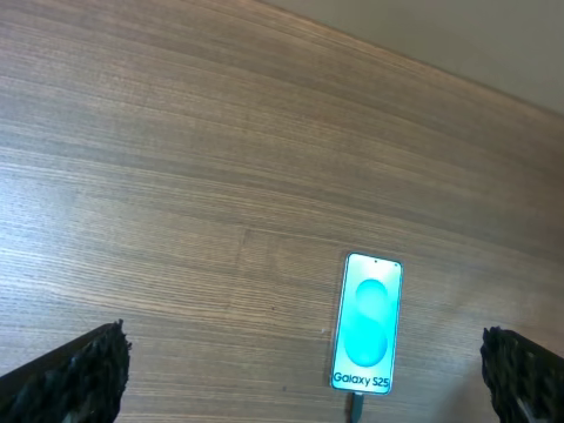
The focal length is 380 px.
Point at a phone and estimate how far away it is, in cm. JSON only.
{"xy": [371, 289], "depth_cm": 43.1}
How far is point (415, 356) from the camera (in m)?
0.438
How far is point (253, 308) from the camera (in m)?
0.393
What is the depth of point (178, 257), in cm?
38.1
